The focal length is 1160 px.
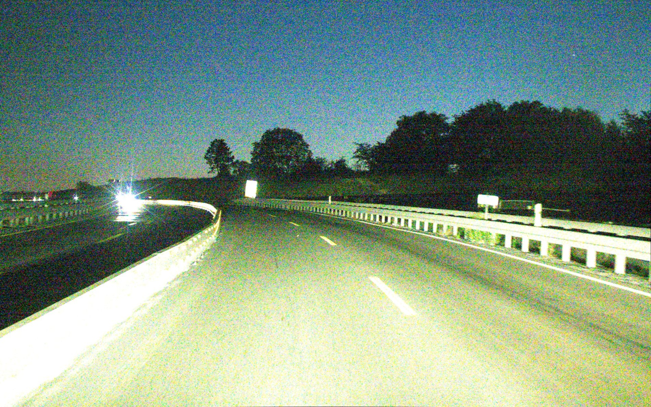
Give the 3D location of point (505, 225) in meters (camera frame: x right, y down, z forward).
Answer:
(5.00, 0.71, 31.91)

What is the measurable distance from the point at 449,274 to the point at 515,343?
9187 mm

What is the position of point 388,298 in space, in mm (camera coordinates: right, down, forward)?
(885, 1356, 15922)

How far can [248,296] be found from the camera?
15963mm

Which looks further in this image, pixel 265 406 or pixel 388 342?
pixel 388 342

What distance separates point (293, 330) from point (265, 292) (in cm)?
457

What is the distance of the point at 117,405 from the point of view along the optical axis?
8117 mm

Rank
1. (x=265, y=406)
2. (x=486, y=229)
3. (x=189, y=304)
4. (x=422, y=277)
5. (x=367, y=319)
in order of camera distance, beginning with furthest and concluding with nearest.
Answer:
(x=486, y=229) → (x=422, y=277) → (x=189, y=304) → (x=367, y=319) → (x=265, y=406)

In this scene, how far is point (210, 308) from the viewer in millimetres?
14418

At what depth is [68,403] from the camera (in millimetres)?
8217

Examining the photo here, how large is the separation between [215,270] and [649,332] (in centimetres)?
983

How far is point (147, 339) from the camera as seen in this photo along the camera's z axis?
1150 centimetres

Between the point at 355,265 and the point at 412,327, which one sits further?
the point at 355,265

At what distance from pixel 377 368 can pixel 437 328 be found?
119 inches

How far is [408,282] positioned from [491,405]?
34.2 ft

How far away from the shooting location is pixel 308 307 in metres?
14.7

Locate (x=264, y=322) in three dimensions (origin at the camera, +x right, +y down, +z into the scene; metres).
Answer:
(-0.66, 1.38, 13.13)

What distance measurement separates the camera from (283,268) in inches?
846

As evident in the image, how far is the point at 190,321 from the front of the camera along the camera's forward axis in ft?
43.1

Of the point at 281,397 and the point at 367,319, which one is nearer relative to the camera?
the point at 281,397

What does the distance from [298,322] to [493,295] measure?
4437 mm

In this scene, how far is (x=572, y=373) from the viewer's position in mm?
9781

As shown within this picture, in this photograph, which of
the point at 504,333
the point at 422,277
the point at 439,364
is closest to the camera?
the point at 439,364
